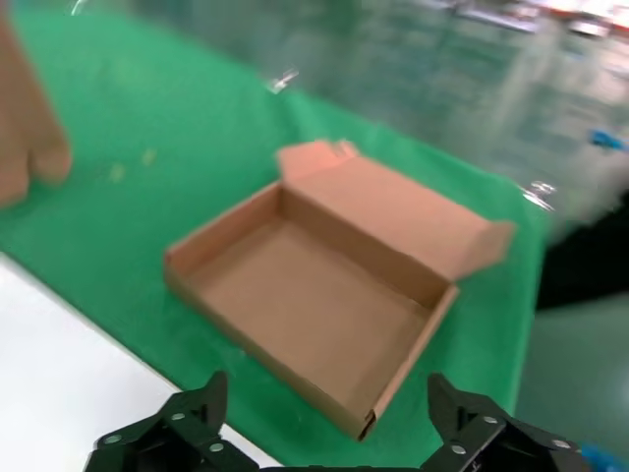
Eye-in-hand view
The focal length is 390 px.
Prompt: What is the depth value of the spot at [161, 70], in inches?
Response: 31.0 inches.

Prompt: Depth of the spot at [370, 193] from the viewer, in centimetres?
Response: 53.9 centimetres.

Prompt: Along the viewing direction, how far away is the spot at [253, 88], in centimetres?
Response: 81.6 centimetres.

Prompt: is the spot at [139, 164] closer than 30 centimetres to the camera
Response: No.

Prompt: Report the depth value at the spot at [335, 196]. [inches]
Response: 19.7 inches.

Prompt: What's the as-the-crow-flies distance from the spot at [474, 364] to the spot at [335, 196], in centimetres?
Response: 25.4 centimetres.

